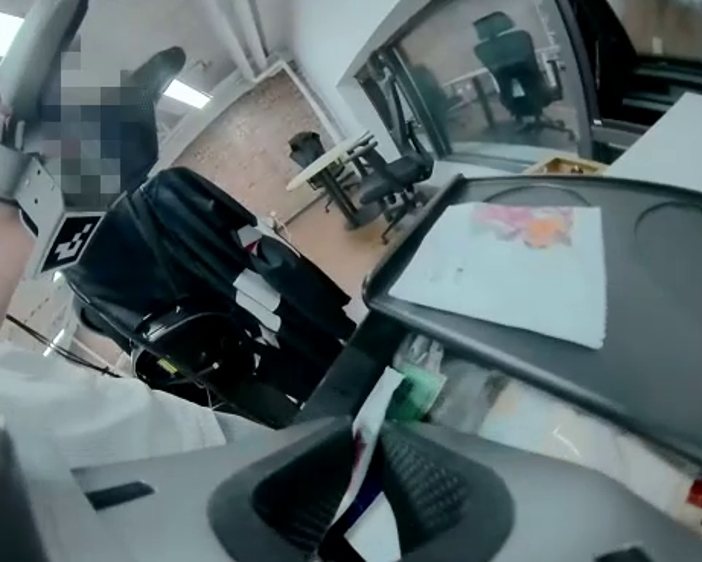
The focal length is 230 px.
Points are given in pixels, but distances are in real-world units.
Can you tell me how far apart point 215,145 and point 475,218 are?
4.476 m

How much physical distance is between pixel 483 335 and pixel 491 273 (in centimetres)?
3.3

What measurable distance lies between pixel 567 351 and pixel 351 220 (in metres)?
2.444

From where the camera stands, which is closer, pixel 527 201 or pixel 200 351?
pixel 527 201

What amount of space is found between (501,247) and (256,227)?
0.517m

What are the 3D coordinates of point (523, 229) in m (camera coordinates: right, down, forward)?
(0.091, -0.029, 0.103)

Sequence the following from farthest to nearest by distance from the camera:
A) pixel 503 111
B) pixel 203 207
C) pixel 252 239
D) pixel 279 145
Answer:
pixel 279 145, pixel 503 111, pixel 252 239, pixel 203 207

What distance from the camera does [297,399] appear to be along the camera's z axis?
61.4cm

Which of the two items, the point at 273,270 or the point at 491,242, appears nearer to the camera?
the point at 491,242

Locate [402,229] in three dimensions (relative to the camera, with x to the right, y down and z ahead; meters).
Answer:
(0.414, -0.422, 1.801)

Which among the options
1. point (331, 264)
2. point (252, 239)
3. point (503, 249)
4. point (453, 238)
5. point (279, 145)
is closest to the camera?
point (503, 249)

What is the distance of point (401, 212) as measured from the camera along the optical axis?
1.805 metres

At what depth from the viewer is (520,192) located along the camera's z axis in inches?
5.14

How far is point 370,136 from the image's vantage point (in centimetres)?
166.8

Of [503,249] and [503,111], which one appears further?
[503,111]

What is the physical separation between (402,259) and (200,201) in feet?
1.555

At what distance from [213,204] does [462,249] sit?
0.498m

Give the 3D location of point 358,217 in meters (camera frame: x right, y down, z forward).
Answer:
(0.078, -0.685, 2.405)

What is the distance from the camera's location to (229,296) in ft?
1.562

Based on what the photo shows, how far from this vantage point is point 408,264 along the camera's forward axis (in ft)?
0.466

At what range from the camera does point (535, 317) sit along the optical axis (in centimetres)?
7.4

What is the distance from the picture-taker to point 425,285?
0.398 ft

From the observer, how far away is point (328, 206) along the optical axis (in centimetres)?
348.6
